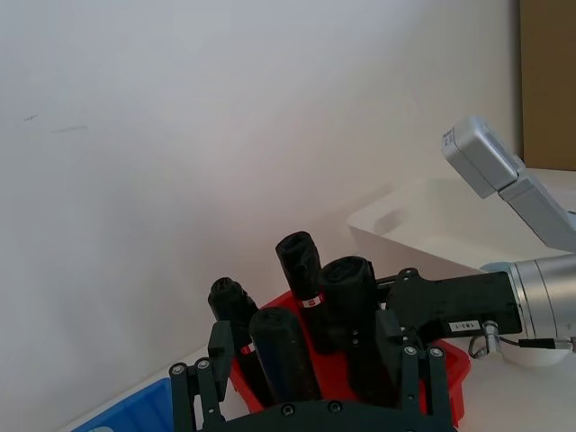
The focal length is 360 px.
**I want to know how far the spot at (213, 38) is from the spot at (145, 366).
(A) 46 cm
(B) 101 cm**
A

**In terms of depth, which comes first from the camera: the spot at (145, 366) or the spot at (7, 323)?
(A) the spot at (145, 366)
(B) the spot at (7, 323)**
B

**If I drew a straight line from the spot at (175, 240) to the spot at (327, 359), how long would it be?
(A) 2 cm
(B) 25 cm
(C) 5 cm
(D) 12 cm**
B

**Need depth of the spot at (327, 359) from the camera.
(A) 30 cm
(B) 44 cm**
B

**What's the range from the camera to the spot at (199, 325)?
(A) 36 cm
(B) 53 cm**
B

